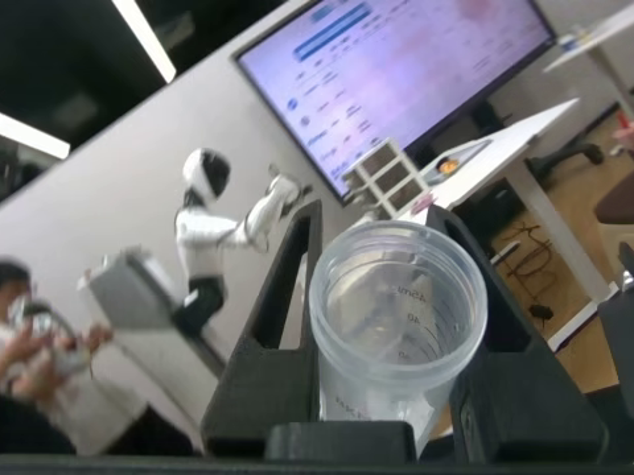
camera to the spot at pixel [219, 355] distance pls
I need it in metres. 1.75
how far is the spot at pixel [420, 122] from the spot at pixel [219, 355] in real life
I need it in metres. 1.89
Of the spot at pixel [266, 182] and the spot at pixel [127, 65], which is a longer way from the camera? spot at pixel [127, 65]
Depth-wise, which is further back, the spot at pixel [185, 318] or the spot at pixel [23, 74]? spot at pixel [23, 74]
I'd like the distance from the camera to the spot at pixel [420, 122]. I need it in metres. 2.72
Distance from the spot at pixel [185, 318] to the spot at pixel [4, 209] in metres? 1.78
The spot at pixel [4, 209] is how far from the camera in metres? 2.70
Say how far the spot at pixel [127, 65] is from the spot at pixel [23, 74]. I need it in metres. 0.82
